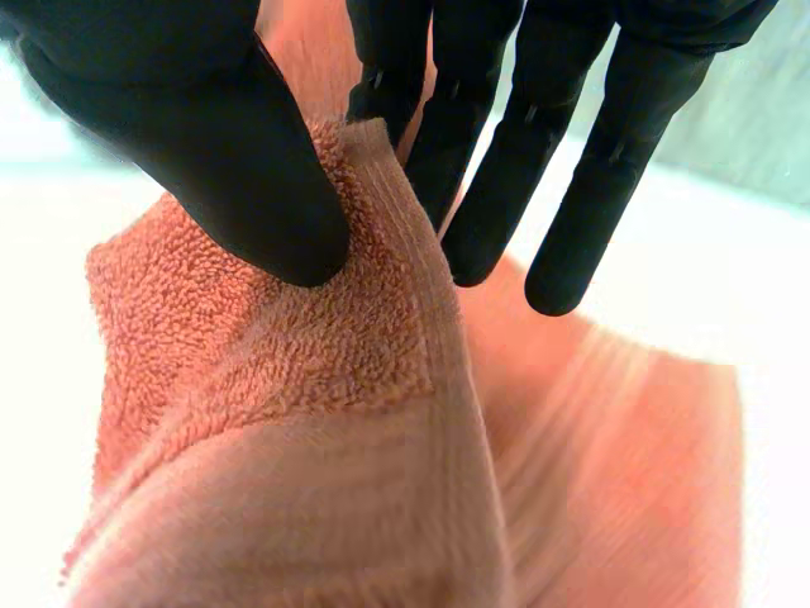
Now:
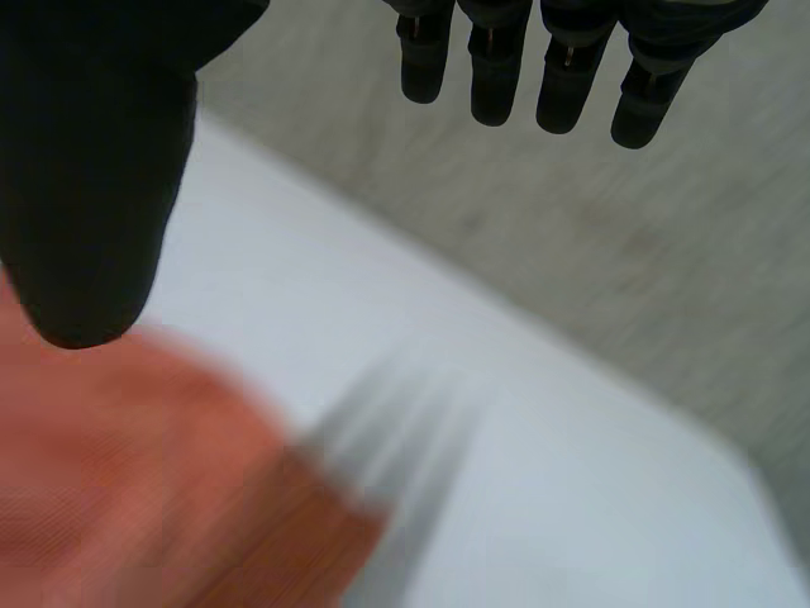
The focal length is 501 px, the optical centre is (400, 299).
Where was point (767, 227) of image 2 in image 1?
out of view
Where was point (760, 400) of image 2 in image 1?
out of view
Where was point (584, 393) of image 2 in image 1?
out of view
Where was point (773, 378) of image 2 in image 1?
out of view
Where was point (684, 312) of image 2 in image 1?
out of view
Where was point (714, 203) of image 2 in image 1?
out of view
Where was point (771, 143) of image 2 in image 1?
out of view
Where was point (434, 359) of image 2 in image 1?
out of view
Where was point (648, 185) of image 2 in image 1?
out of view
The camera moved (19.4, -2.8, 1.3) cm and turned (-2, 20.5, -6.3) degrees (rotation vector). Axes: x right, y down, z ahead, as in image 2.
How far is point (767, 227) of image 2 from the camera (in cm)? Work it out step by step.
Match in image 1: out of view, so can't triangulate
Estimated depth ≈ 53.2 cm
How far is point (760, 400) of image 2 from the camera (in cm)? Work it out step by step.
Match in image 1: out of view, so can't triangulate
Estimated depth ≈ 58.5 cm
